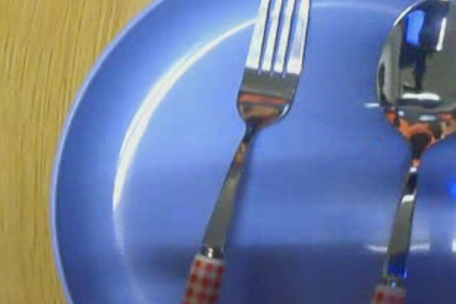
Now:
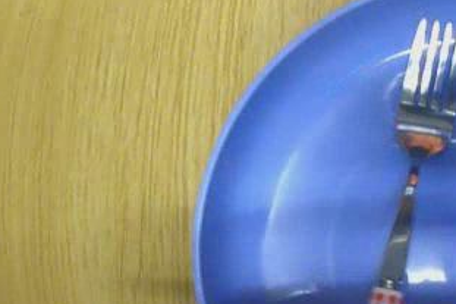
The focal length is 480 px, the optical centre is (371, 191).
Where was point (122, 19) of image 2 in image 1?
[27, 5]
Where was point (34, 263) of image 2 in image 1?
out of view
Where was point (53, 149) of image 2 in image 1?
out of view
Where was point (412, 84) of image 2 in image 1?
[256, 54]
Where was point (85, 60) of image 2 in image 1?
out of view
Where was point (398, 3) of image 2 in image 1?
out of view
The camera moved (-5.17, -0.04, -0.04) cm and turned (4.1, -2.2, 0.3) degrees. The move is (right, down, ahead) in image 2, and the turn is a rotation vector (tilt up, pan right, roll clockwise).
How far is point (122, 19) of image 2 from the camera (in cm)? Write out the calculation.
Same point in image 1: (27, 5)
Lens distortion: too large to triangulate
Depth ≈ 20.4 cm
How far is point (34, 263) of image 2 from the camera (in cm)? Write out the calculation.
Same point in image 1: out of view, so can't triangulate
Depth ≈ 20.6 cm
